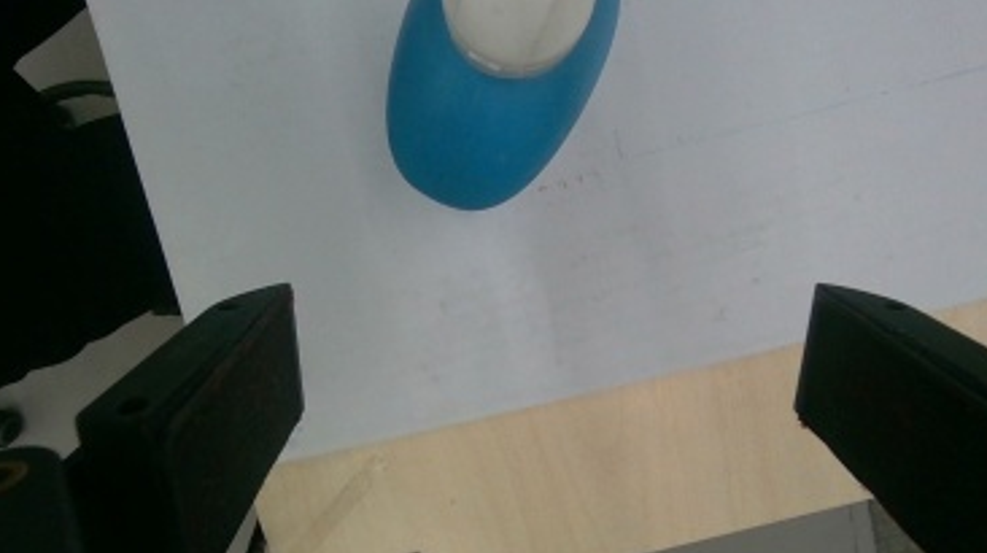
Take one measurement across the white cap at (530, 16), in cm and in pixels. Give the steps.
Real size ≈ 3.0 cm
Edges: (446, 16), (589, 16)
Apparent size = 589 - 446 = 143 px
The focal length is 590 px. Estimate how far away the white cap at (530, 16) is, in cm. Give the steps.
Depth = focal length · real size / apparent size = 590 · 3.0 / 143 = 12.4 cm
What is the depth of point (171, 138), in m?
0.308
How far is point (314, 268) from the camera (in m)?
0.318
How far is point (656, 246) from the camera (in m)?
0.320
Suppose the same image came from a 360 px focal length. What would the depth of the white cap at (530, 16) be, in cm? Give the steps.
Depth = focal length · real size / apparent size = 360 · 3.0 / 143 = 7.6 cm
